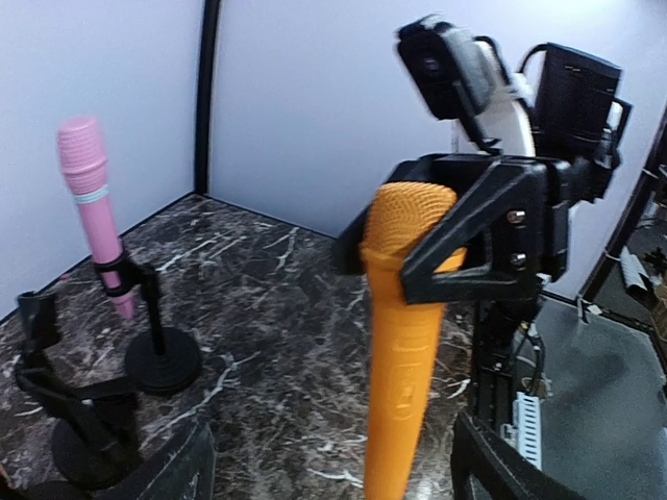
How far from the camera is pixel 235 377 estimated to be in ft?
1.47

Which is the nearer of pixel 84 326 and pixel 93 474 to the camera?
pixel 93 474

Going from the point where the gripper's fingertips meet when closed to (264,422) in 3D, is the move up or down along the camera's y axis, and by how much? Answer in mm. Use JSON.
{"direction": "down", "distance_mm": 156}

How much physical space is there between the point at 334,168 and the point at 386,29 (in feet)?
1.06

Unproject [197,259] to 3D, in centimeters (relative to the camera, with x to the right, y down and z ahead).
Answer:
(-23.9, 1.6, 64.5)

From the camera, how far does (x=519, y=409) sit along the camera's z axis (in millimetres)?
451

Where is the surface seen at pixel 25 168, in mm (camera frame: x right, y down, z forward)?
(-476, -133, 419)

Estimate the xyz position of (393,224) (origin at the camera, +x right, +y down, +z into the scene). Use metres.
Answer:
(0.029, -0.011, 0.149)

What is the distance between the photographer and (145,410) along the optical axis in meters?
0.38

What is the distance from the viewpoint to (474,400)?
472mm

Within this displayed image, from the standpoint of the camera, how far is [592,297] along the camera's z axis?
67.6 centimetres

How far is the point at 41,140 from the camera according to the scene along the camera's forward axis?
0.43 metres

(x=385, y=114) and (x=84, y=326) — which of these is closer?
(x=84, y=326)

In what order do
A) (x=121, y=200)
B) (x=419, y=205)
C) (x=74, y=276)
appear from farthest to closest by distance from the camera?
(x=121, y=200)
(x=74, y=276)
(x=419, y=205)

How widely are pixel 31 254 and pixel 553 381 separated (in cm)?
93.0

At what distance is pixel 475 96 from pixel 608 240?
2.381ft

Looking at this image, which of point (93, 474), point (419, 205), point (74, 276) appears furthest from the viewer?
point (74, 276)

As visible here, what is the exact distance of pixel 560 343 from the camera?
58.7 cm

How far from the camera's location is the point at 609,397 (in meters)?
0.47

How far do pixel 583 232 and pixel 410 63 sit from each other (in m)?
0.71

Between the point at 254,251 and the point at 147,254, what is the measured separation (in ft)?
0.70

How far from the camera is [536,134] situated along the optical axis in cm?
19.8

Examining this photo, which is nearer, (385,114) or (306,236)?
(385,114)

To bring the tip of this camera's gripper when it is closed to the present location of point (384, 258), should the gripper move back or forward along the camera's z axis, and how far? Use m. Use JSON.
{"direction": "forward", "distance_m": 0.058}

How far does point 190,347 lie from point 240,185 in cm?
53.8

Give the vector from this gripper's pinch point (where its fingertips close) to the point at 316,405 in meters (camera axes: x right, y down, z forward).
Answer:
(-0.013, 0.146, 0.342)

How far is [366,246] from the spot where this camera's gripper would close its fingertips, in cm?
8.9
